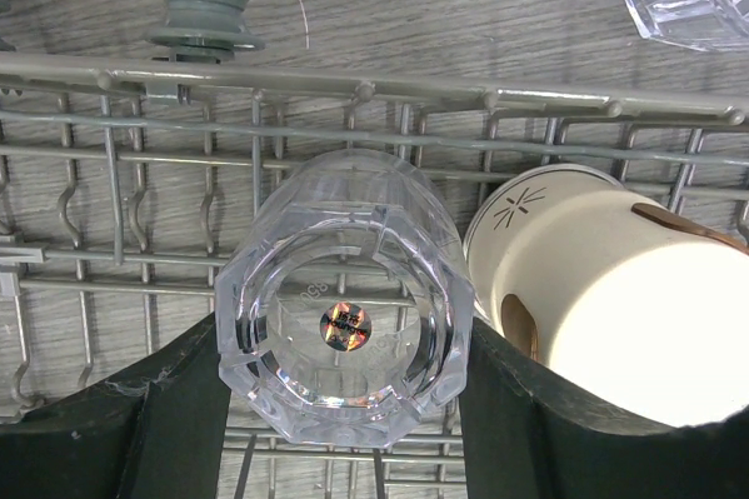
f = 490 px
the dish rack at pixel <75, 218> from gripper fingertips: 13.7 cm
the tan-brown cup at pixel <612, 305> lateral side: right
